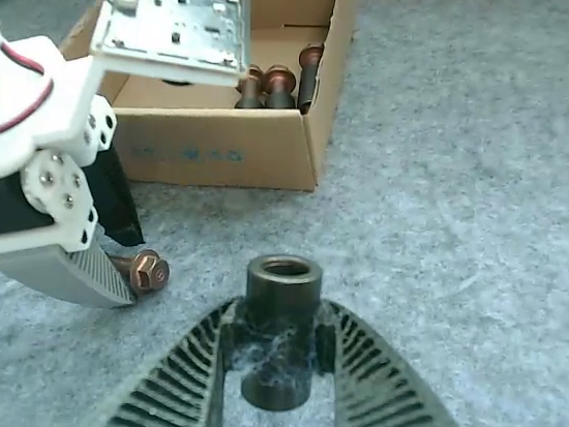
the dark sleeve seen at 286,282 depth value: 104 mm
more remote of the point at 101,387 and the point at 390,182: The point at 390,182
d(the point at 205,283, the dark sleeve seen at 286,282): 124 mm
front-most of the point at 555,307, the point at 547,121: The point at 555,307
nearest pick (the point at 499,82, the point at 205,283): The point at 205,283
